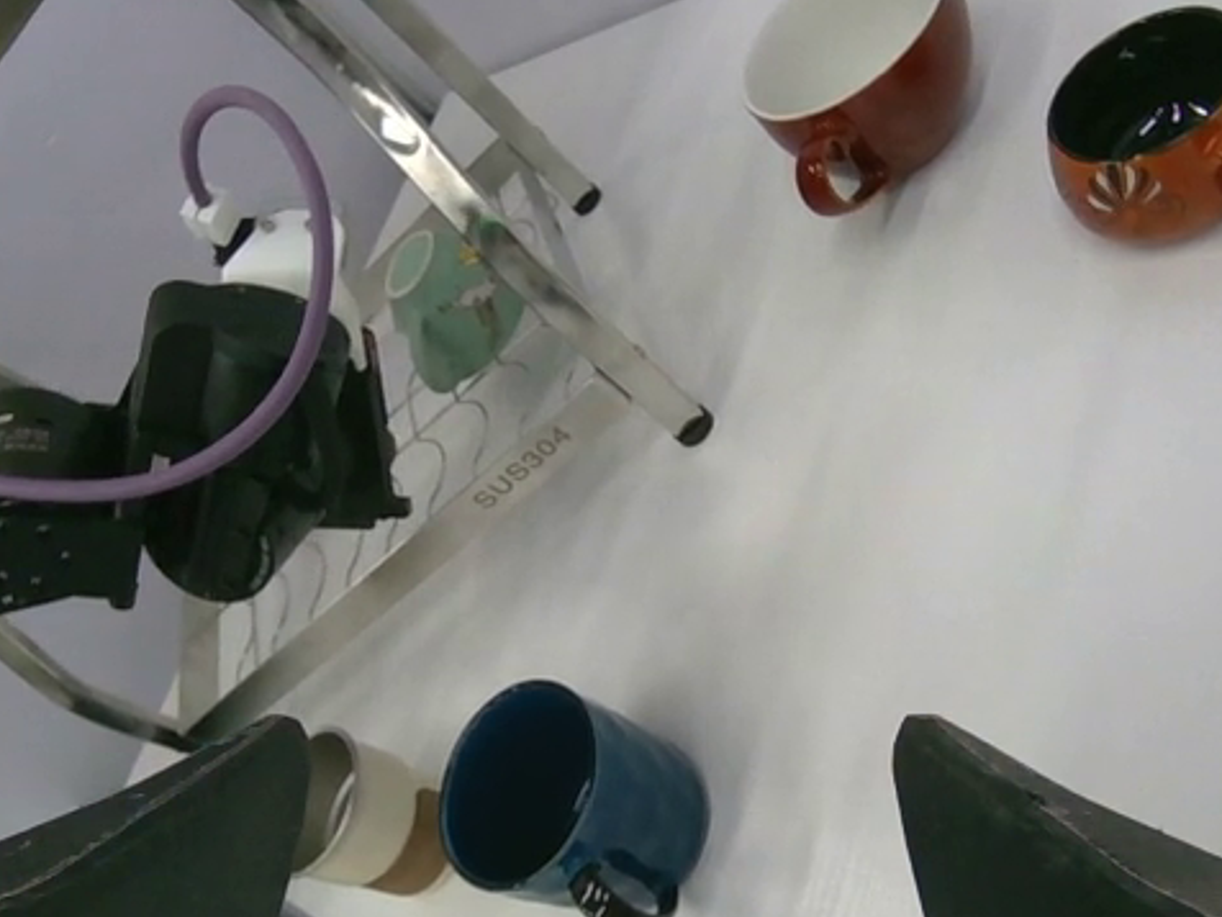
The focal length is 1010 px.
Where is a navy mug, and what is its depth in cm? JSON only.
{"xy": [553, 761], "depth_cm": 46.9}
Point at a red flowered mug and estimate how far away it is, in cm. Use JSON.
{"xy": [1202, 157], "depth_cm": 36.8}
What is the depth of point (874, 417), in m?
0.481
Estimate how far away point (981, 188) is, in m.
0.494
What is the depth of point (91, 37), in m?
0.801
